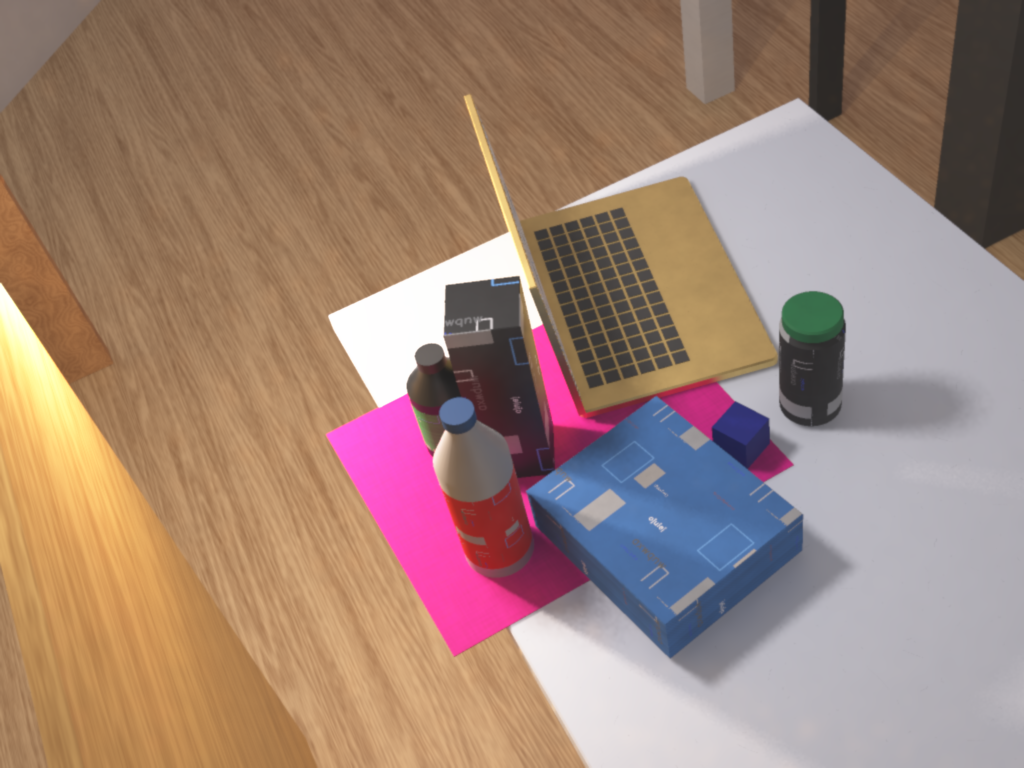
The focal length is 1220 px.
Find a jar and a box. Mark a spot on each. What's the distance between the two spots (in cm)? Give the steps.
Jar: at (811, 358), depth ≈ 115.1 cm
Box: at (666, 524), depth ≈ 111.3 cm
Gap in the image plane ≈ 20.7 cm
Depth gap = 115.1 - 111.3 = 3.8 cm
Distance = √(gap in the image plane² + depth gap²) = √(20.7² + 3.8²) = 21.0 cm
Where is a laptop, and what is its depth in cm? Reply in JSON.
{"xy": [634, 293], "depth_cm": 137.7}
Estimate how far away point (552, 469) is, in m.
1.240
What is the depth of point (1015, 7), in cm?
209.0
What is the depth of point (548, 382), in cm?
132.9
